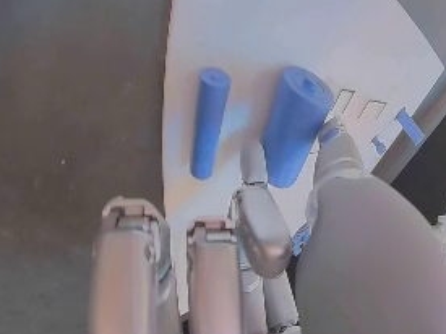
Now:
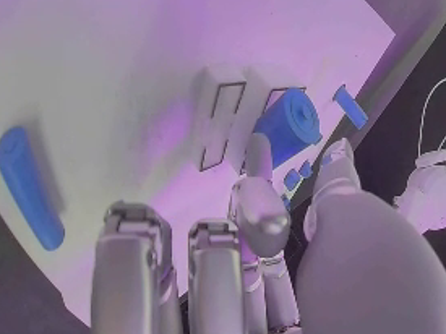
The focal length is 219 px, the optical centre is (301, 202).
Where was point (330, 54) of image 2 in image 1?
[399, 78]
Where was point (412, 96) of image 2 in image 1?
out of view
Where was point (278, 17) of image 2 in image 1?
[374, 45]
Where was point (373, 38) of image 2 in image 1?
[429, 68]
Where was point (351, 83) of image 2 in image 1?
[408, 106]
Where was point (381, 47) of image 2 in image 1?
[434, 77]
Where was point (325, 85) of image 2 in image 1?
[391, 103]
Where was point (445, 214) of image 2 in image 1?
out of view
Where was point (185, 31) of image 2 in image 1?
[326, 42]
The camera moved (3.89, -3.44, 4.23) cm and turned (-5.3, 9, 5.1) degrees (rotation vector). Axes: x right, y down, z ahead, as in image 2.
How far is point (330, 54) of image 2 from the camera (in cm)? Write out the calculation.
Match in image 1: (399, 78)
Lens distortion: too large to triangulate
Depth by eye ≈ 17.9 cm
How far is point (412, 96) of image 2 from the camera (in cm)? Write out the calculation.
Match in image 1: out of view, so can't triangulate
Depth by eye ≈ 64.2 cm
